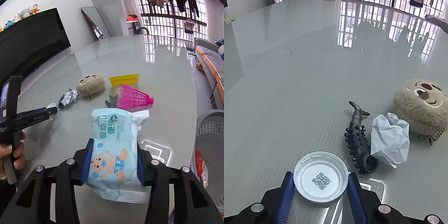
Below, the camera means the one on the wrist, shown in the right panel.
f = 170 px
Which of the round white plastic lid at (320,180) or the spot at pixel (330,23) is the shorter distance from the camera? the round white plastic lid at (320,180)
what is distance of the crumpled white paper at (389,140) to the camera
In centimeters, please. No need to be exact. 13 centimeters
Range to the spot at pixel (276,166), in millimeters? 129 millimeters
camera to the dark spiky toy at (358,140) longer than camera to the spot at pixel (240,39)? no
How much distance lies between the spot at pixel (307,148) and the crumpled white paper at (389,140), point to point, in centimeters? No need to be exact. 7 centimeters
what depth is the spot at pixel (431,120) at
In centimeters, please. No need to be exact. 14 centimeters
